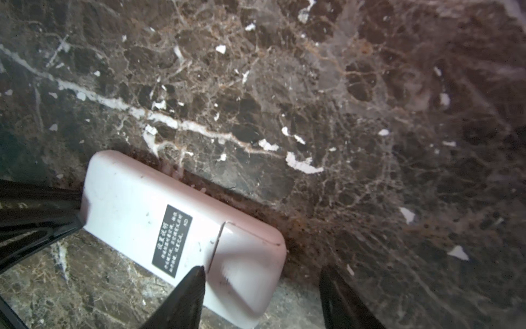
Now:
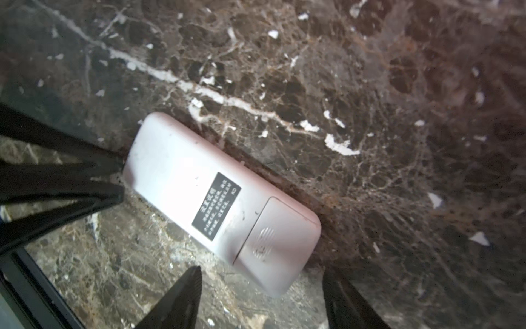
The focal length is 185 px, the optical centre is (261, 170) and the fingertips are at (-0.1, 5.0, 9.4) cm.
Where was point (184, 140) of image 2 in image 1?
[129, 177]
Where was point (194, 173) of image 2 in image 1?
[144, 210]
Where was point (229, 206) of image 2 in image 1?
[183, 239]
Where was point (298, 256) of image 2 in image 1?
[265, 284]
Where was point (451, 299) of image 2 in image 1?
[434, 320]
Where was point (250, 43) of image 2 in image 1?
[199, 61]
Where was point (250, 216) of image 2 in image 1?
[206, 247]
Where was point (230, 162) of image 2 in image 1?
[183, 192]
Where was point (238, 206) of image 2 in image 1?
[192, 237]
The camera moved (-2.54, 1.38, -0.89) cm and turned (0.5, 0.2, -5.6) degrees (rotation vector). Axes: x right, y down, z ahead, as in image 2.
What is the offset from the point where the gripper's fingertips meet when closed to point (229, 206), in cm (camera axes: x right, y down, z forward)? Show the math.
Match in image 1: (183, 239)
Lens distortion: small
Without the rotation = (183, 239) rotated by (-0.5, -0.2, 5.6) degrees = (176, 233)
Disparity in x = 176 − 229 = -53 px
Pixels from centre = 176 − 261 = -85 px
Depth = (focal length × move right − pixels from centre × move ahead) ÷ disparity = (185 × (-2.54) − (-85) × (-0.89)) ÷ (-53) = (-469.9 − 75.65) ÷ (-53) = -545.55 ÷ (-53) = 10.3 cm
Right of the camera = (x − centre x) × depth ÷ focal length = (229 − 261) × 10.3 ÷ 185 = -1.8 cm
Down from the camera = (y − centre y) × depth ÷ focal length = (206 − 170) × 10.3 ÷ 185 = 2.0 cm
Offset = (right, down, depth) − fingertips = (-1.8, 2.0, 10.3) − (-0.1, 5.0, 9.4) = (-1.7, -3.0, 0.9) cm
Between the fingers? no
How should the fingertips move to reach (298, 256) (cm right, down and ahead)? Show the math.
Match in image 1: (265, 284)
Lens distortion: small
Without the rotation = (265, 284) rotated by (-0.5, -0.2, 5.6) degrees = (253, 286)
Disparity in x = 253 − 298 = -45 px
Pixels from centre = 253 − 261 = -8 px
Depth = (focal length × move right − pixels from centre × move ahead) ÷ disparity = (185 × (-2.54) − (-8) × (-0.89)) ÷ (-45) = (-469.9 − 7.12) ÷ (-45) = -477.02 ÷ (-45) = 10.6 cm
Right of the camera ≈ 2.2 cm
Down from the camera ≈ 4.6 cm
Offset = (right, down, depth) − fingertips = (2.2, 4.6, 10.6) − (-0.1, 5.0, 9.4) = (2.3, -0.4, 1.2) cm
Between the fingers? maybe
